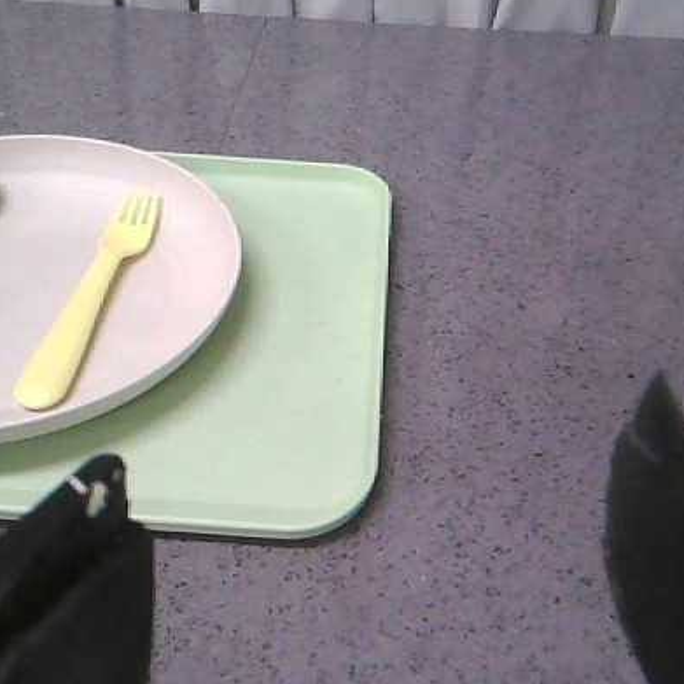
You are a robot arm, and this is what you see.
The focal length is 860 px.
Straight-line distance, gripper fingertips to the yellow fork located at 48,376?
30.7 centimeters

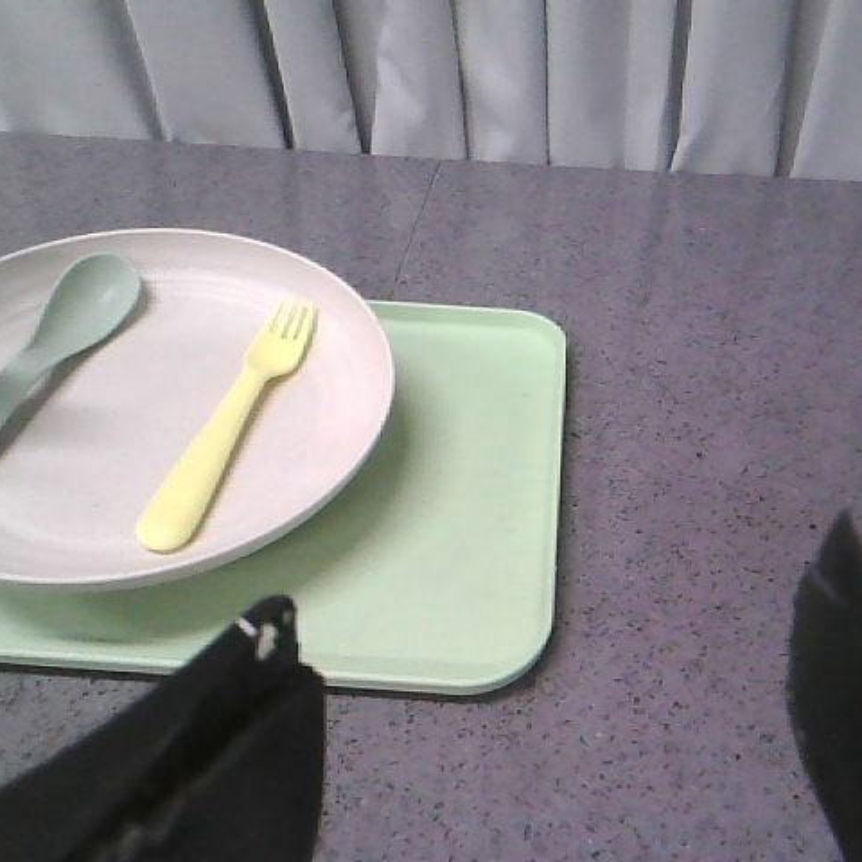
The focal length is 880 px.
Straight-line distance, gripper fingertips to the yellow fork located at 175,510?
32.5 centimeters

